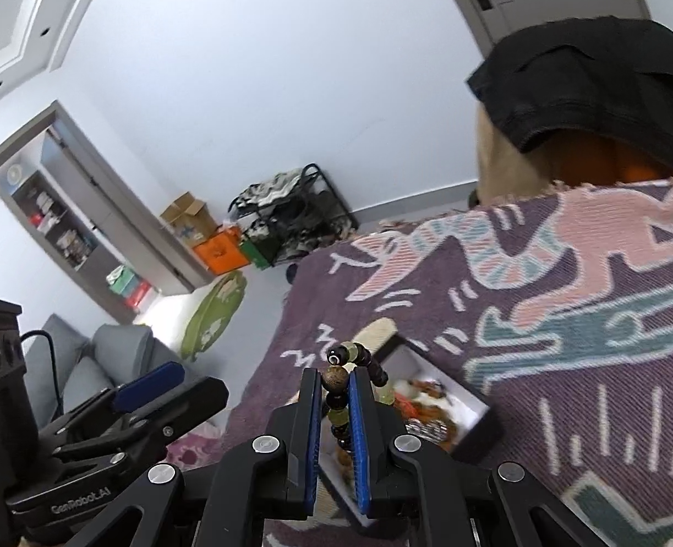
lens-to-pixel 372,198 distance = 1.92 m
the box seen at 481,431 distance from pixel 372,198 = 1.82 m
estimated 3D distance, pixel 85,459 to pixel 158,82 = 2.21 m
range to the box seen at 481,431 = 0.18 m
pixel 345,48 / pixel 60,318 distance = 2.26 m
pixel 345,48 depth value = 1.31 m
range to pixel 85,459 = 0.10 m
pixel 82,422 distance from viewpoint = 0.16 m
